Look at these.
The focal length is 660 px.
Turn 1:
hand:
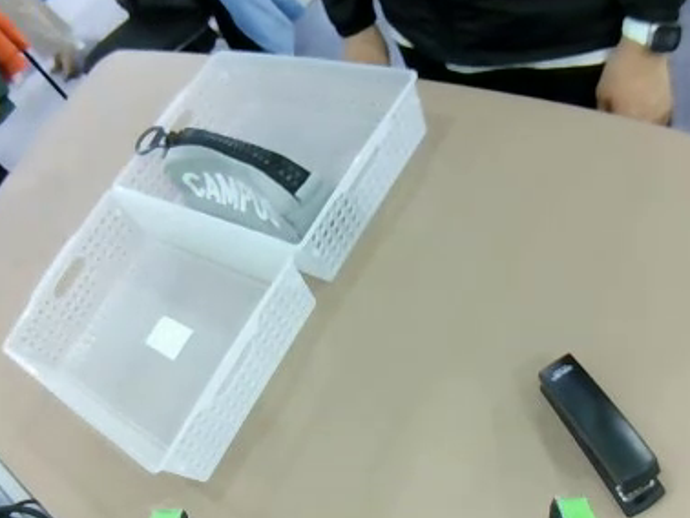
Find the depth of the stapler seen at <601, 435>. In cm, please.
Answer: 39.0 cm
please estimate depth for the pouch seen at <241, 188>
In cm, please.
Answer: 65.1 cm
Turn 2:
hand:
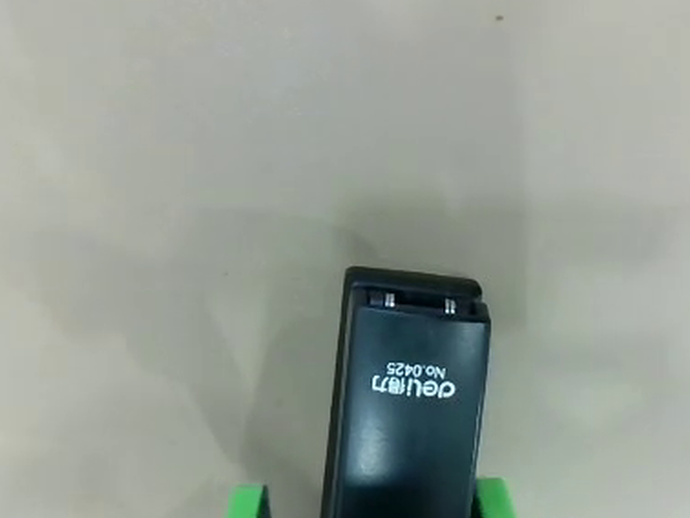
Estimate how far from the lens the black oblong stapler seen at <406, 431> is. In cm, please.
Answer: 12.3 cm
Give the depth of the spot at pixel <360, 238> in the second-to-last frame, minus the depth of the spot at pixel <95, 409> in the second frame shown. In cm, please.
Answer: 45.7 cm
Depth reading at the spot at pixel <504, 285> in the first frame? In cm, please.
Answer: 53.8 cm
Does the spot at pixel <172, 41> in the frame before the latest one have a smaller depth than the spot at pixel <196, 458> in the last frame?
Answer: No
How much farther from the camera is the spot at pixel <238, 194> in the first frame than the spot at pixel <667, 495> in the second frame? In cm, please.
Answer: 49.8 cm
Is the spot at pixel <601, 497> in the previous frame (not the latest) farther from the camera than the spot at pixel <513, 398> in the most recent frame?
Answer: Yes
